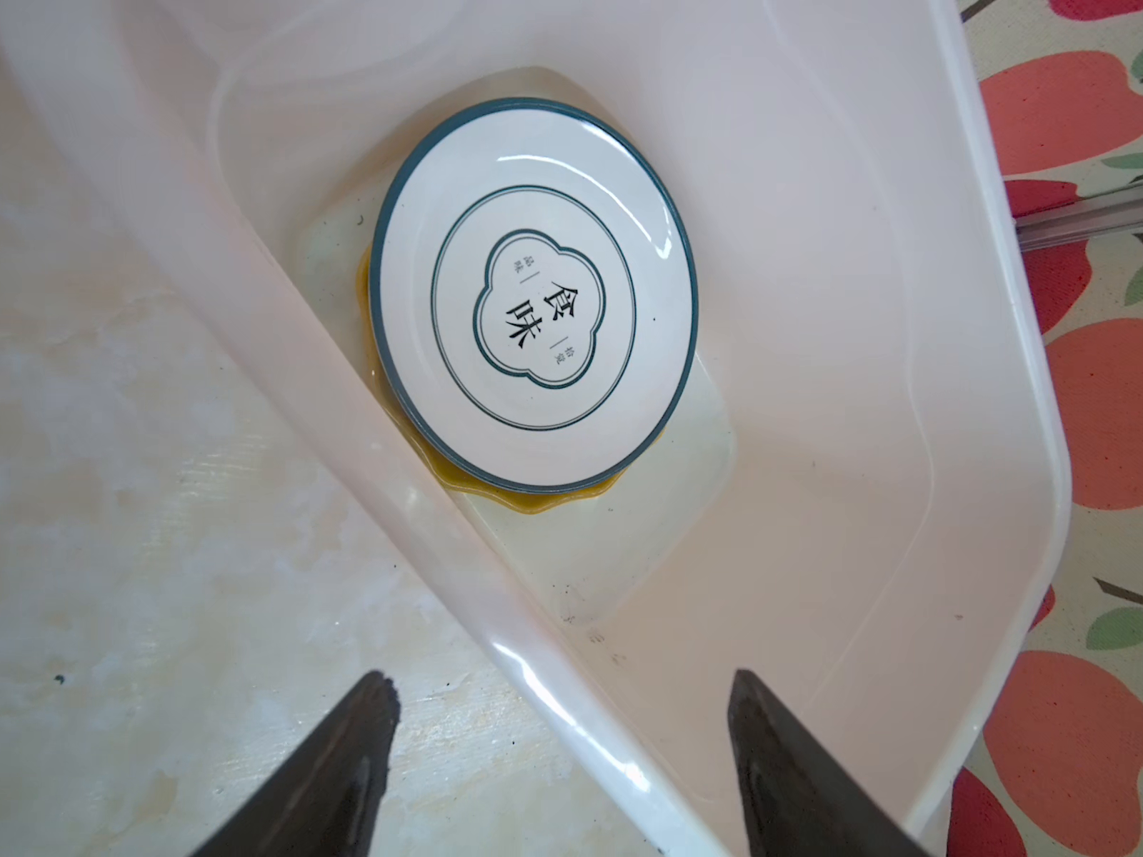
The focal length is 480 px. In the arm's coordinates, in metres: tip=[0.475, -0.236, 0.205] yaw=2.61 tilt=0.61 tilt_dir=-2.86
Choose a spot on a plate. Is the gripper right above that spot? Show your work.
Plate: at (535, 296)
Spot straight below the gripper: (529, 662)
Error right in the picture ~ 0.064 m
Error up in the picture ~ 0.107 m
Picture right, in the arm's axes = (cos(yaw), sin(yaw)) = (cos(2.61), sin(2.61)) = (-0.862, 0.507)
Picture up, in the arm's axes = (-sin(yaw), cos(yaw)) = (-0.507, -0.862)
Move = error right * picture right + error up * picture up = 0.064 * (-0.862, 0.507) + 0.107 * (-0.507, -0.862) = (-0.109, -0.060) m
Goal = tip + move = (0.475, -0.236) + (-0.109, -0.060) = (0.366, -0.296) m
Length of the move = sqrt((-0.109)**2 + (-0.060)**2) = 0.124 m
Lined up (within 0.02 m)? 0.124 >= 0.02, so no
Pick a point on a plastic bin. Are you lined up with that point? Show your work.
Plastic bin: at (849, 558)
Spot straight below the gripper: (529, 662)
Error right in the picture ~ 0.220 m
Error up in the picture ~ -0.027 m (as if seen from straight overhead; perspective puts the point's pixel above the landing spot)
Picture right, in the arm's axes = (cos(yaw), sin(yaw)) = (cos(2.61), sin(2.61)) = (-0.862, 0.507)
Picture up, in the arm's axes = (-sin(yaw), cos(yaw)) = (-0.507, -0.862)
Move = error right * picture right + error up * picture up = 0.220 * (-0.862, 0.507) + (-0.027) * (-0.507, -0.862) = (-0.176, 0.135) m
Goal = tip + move = (0.475, -0.236) + (-0.176, 0.135) = (0.299, -0.101) m
Length of the move = sqrt((-0.176)**2 + 0.135**2) = 0.222 m
Lined up (within 0.02 m)? 0.222 >= 0.02, so no
